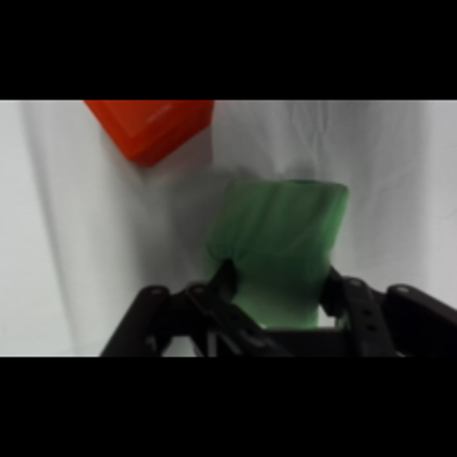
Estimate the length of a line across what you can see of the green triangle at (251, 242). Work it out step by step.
Physical size ~ 6.7 cm
Opposite edges: (209, 232), (330, 262)
Apparent size = sqrt((330 - 209)**2 + (262 - 232)**2) = 125 px
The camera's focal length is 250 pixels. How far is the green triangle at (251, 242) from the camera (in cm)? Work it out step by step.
Depth = focal length * physical size / apparent size = 250 * 6.7 / 125 = 13.4 cm
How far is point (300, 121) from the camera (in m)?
0.174
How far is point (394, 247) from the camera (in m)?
0.194
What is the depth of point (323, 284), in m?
0.128
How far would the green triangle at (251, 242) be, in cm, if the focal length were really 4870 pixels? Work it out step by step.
Depth = focal length * physical size / apparent size = 4870 * 6.7 / 125 = 261.0 cm
